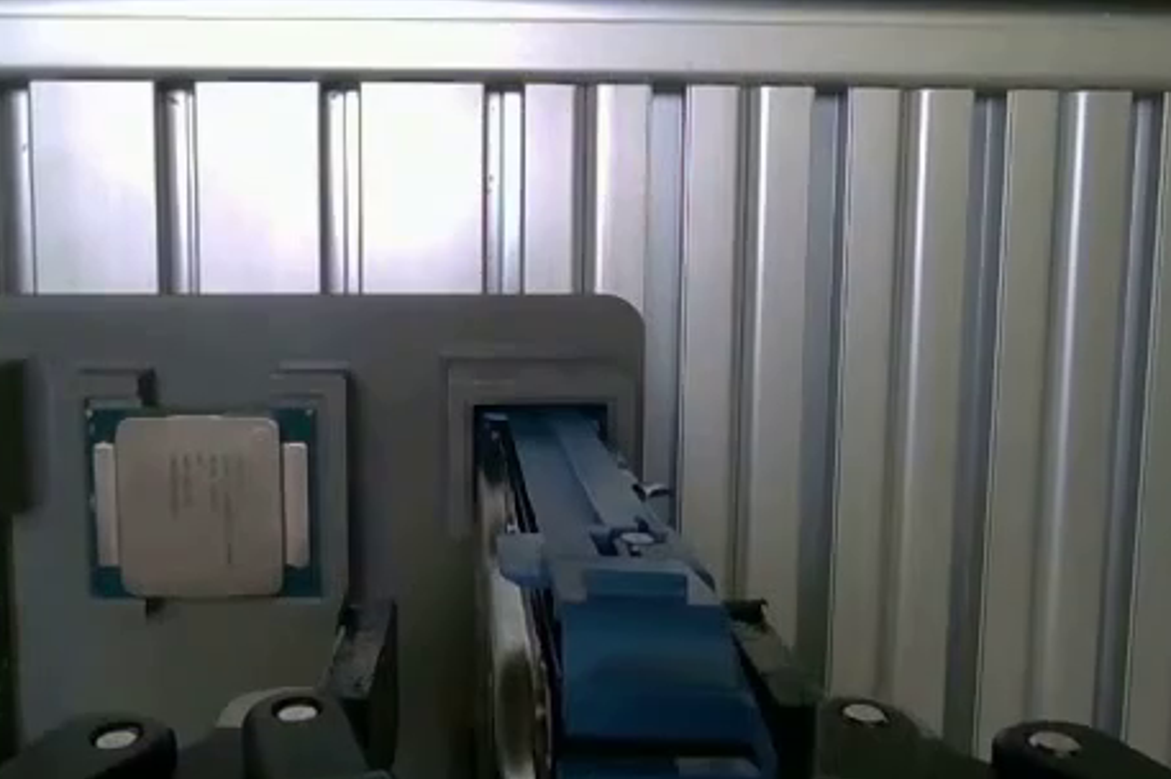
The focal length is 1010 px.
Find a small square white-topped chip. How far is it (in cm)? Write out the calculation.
Pixel: (198, 477)
Opposite edges: (199, 416), (199, 598)
Size in pixels = 598 - 416 = 182 px
True size ≈ 4.2 cm
Distance = focal length * true size / size in pixels = 1010 * 4.2 / 182 = 23.3 cm
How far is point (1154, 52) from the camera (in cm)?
24.6
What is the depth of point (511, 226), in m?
0.245
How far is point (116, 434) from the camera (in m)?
0.224
